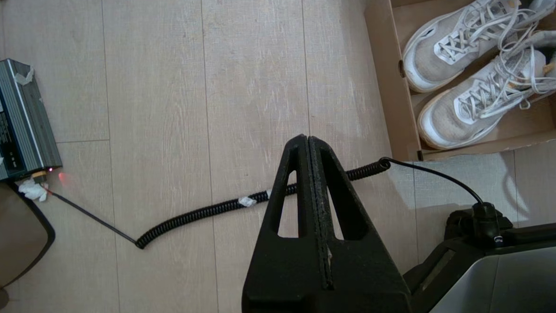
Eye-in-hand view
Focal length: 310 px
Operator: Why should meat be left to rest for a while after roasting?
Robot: Resting lets the juices settle back through the meat, so less runs out when it is carved.
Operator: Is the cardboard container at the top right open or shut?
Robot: Open
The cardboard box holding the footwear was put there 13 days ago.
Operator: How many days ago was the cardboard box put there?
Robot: The cardboard box was put there 13 days ago.
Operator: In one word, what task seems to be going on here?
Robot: Unclear
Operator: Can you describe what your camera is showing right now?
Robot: A black gripper is held above a light wood-look floor, with a coiled black cable running across it, a grey metal device on the left and a pair of pale lace-up trainers in an open box at the top right.
Operator: From where this photo was taken, how far away is the box at 393,80, in cm?
Robot: approx. 53.3 cm
Operator: Range to pixel 276,68, in cm?
Robot: approx. 62.5 cm
